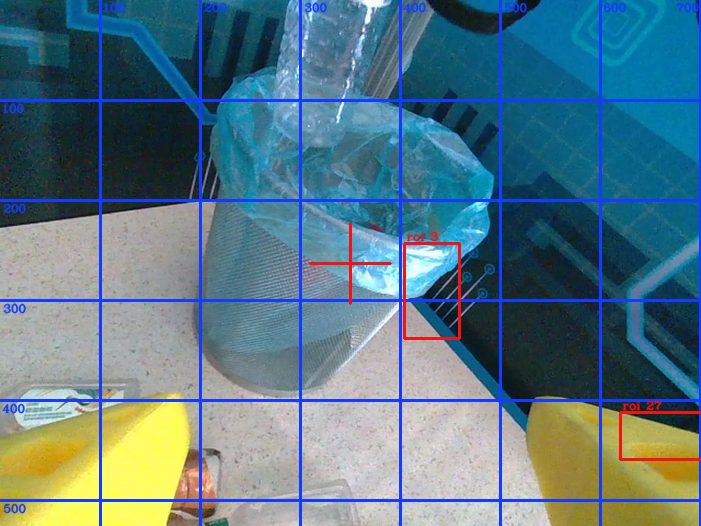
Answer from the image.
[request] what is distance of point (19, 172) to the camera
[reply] 47 cm
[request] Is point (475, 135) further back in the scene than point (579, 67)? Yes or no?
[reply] yes
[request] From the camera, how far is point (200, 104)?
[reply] 56 cm
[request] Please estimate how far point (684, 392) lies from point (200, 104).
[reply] 72 cm
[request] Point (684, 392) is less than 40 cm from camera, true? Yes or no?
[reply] no
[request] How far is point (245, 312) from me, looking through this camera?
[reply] 41 cm
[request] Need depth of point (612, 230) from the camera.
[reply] 54 cm
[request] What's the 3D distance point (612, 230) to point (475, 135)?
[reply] 23 cm
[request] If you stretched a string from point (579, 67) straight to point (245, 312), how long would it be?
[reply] 50 cm
